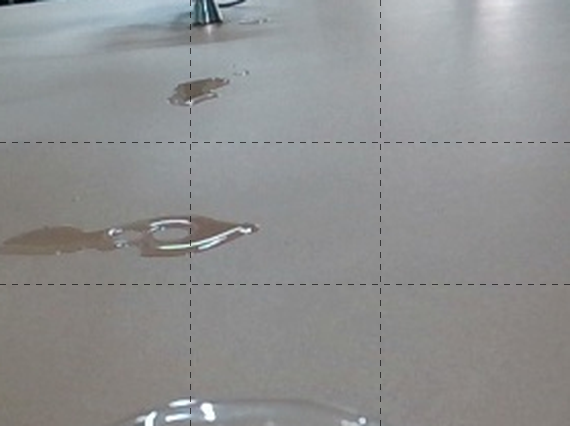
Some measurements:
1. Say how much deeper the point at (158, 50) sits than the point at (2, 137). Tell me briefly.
0.308 m, approximately.
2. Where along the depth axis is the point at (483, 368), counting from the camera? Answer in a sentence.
I'd estimate 0.241 m.
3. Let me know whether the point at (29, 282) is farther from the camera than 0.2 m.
yes
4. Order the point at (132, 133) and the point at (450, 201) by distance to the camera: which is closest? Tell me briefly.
Going with the point at (450, 201).
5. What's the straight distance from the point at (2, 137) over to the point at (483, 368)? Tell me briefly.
Close to 0.453 m.
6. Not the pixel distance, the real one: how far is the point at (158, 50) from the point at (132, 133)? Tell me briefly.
Somewhere around 0.364 m.
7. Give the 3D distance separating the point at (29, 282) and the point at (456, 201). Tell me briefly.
Roughly 0.198 m in a straight line.
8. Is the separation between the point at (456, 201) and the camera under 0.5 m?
yes
